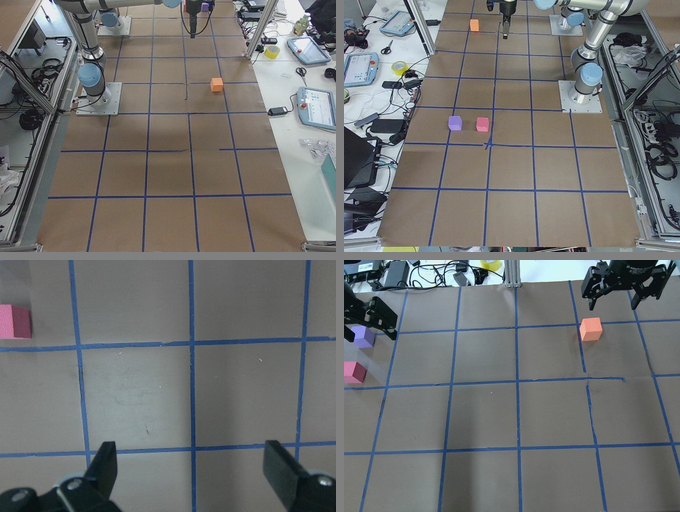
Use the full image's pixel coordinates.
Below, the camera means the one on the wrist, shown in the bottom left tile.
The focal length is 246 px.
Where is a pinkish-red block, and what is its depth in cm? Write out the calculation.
Location: (15, 321)
Endpoints: (15, 305), (15, 338)
Apparent size = 338 - 305 = 33 px
True size: about 6.1 cm
Depth = focal length * true size / apparent size = 246 * 6.1 / 33 = 45.5 cm
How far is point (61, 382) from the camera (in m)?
0.532
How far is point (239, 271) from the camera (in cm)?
50.1
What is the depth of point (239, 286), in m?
0.506
